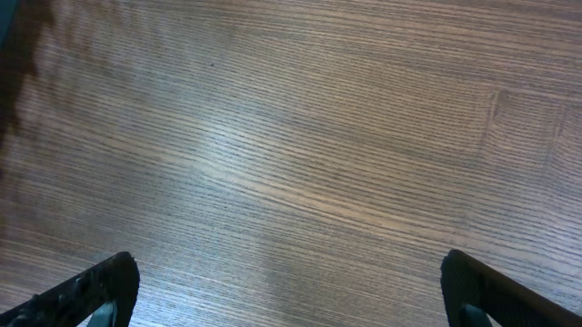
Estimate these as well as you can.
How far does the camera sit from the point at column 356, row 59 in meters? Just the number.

0.180

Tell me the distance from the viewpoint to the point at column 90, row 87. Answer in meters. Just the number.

0.195

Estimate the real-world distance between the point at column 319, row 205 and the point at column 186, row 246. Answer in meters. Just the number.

0.086

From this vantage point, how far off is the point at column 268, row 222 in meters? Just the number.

0.179

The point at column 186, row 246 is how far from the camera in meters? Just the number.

0.183

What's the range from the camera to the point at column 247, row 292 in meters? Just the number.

0.178

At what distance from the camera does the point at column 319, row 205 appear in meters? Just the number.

0.177

